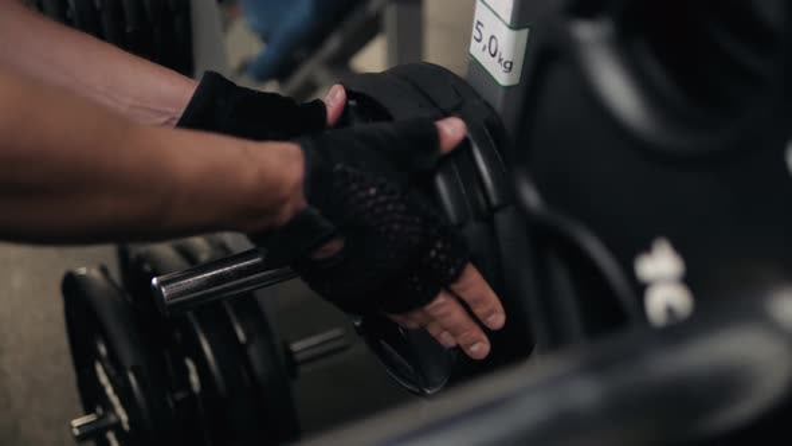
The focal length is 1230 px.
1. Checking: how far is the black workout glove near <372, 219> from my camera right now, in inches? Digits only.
33.9
